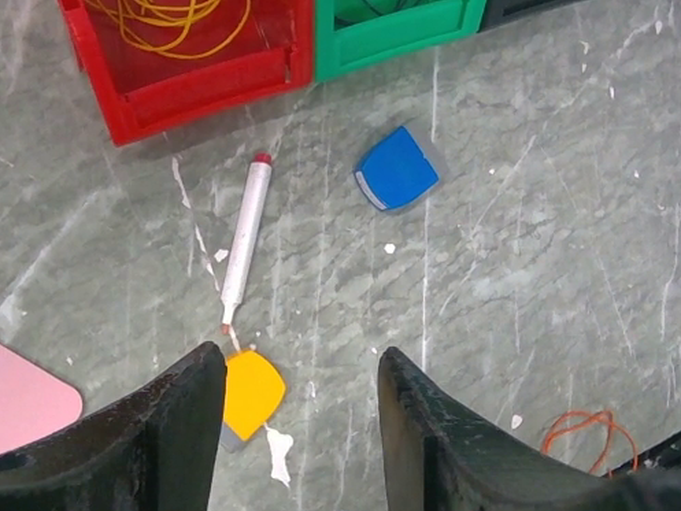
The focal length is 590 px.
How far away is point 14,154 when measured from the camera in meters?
0.324

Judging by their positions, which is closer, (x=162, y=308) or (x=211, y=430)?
(x=211, y=430)

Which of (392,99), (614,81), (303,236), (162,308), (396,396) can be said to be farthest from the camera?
(614,81)

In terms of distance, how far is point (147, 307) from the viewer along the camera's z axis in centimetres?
34.5

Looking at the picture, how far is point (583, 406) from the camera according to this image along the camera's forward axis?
1.479 feet

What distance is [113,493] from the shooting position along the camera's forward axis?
0.225ft

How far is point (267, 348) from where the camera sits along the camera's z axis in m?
0.369

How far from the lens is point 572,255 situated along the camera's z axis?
45.2 cm

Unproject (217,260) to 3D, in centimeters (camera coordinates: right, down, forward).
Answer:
(-7.5, 0.4, 36.0)

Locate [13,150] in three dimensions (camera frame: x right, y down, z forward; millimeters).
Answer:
(-181, -58, 323)

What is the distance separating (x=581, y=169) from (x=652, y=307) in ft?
0.422

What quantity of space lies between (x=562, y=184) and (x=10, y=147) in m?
0.372

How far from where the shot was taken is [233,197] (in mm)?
365

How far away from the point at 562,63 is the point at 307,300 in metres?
0.267

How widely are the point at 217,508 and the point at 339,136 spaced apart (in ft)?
0.812

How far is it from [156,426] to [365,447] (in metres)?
0.320

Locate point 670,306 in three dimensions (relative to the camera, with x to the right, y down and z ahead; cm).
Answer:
(26.8, 4.2, 48.4)

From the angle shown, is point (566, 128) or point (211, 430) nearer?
point (211, 430)

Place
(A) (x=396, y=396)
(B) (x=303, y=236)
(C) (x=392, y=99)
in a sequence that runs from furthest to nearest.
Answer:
(C) (x=392, y=99) → (B) (x=303, y=236) → (A) (x=396, y=396)

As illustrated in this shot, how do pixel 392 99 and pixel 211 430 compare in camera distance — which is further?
pixel 392 99

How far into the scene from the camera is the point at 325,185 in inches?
15.20

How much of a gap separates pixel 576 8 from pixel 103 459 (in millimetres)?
490

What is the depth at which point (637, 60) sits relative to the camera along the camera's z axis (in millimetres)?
481
